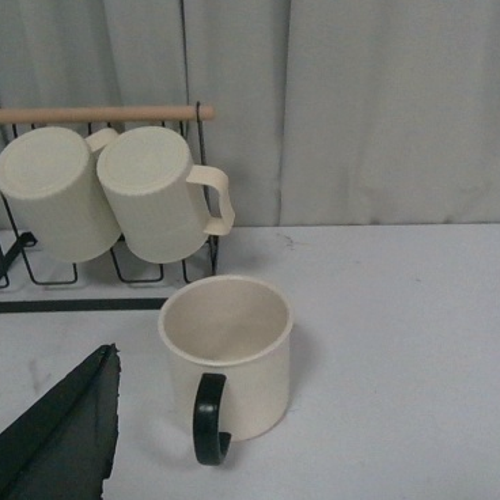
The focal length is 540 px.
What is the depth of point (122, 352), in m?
0.467
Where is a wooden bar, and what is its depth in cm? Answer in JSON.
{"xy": [78, 113], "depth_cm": 48.0}
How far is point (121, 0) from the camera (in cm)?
47.0
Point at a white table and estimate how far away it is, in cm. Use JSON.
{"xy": [451, 290], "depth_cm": 54.0}
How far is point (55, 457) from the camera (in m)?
0.075
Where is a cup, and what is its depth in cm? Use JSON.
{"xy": [224, 348], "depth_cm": 45.4}
